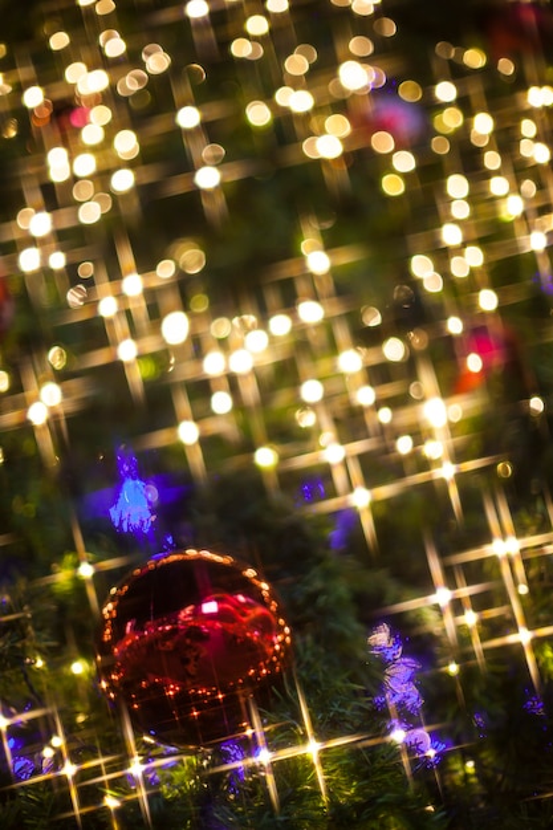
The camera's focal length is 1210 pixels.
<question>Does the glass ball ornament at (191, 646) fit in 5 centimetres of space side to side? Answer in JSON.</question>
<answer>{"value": false}</answer>
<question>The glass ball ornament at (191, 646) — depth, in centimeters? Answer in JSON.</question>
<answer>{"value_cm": 49.0}</answer>
